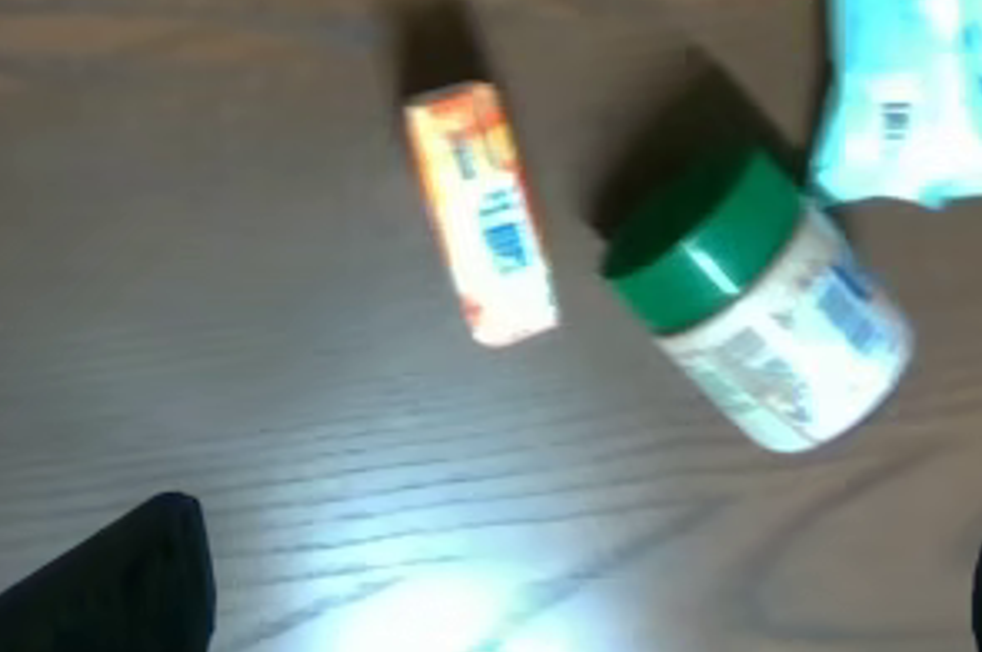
Prompt: If the green-lidded jar stays put, which way does the orange box @ (464, 151) go to reach it, right or left?
Response: Right.

Prompt: To get the orange box @ (464, 151) onto the green-lidded jar, is the required image direction down or up?
Response: Down.

Prompt: Is the orange box @ (464, 151) wider than a width of 7 centimetres? Yes or no?
Response: No.

